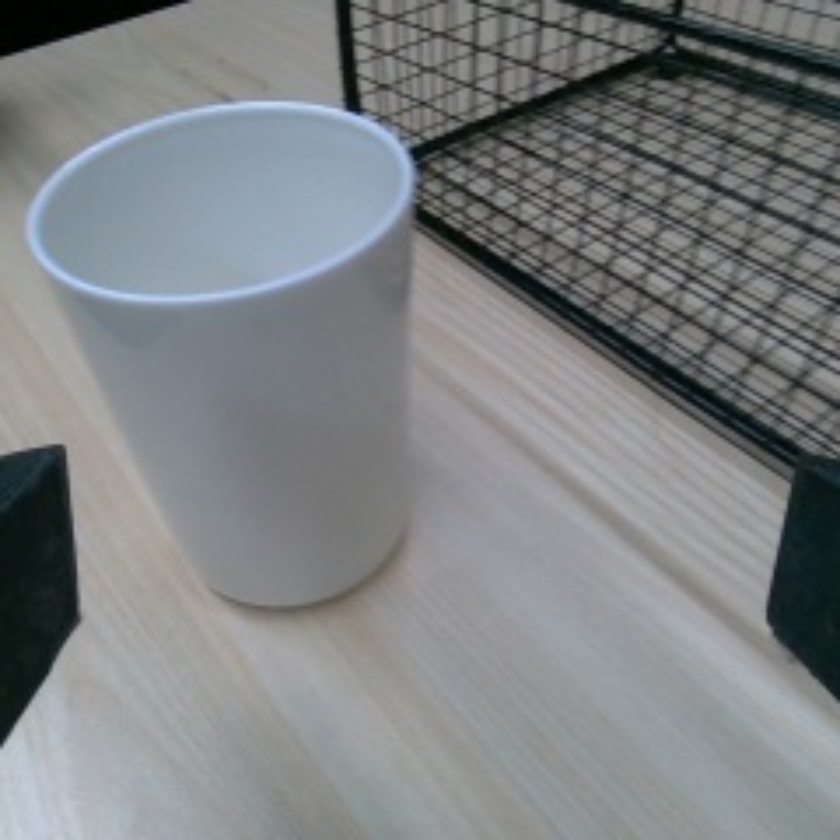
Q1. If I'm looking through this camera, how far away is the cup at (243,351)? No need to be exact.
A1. 13 centimetres

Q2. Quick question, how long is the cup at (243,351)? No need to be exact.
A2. 12 centimetres

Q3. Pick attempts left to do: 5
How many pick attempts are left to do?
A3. 5 pick attempts

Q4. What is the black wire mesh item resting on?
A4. A light wooden surface

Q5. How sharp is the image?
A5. The image is somewhat soft and slightly blurry.

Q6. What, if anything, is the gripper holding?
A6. The gripper is not holding anything.

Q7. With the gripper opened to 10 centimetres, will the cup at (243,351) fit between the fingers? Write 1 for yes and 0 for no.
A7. 1

